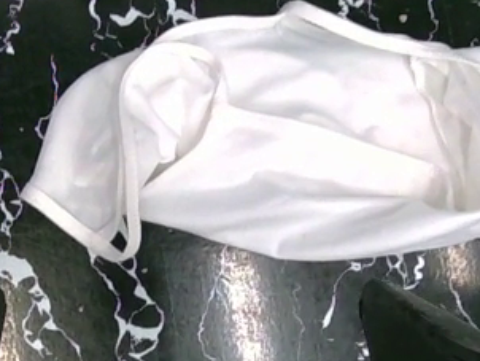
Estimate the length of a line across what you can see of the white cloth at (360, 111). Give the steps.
True size ≈ 12.1 cm
Endpoints: (356, 26), (368, 254)
Size in the image = √((368 − 356)² + (254 − 26)²) = 228 px
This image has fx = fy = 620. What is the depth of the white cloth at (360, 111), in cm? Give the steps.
Distance from the camera = focal length × true size / size in the image = 620 × 12.1 / 228 = 32.9 cm
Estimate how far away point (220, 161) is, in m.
0.328
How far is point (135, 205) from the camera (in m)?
0.309
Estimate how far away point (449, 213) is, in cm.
31.3
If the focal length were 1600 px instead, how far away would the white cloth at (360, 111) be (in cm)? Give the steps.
Distance from the camera = focal length × true size / size in the image = 1600 × 12.1 / 228 = 84.9 cm
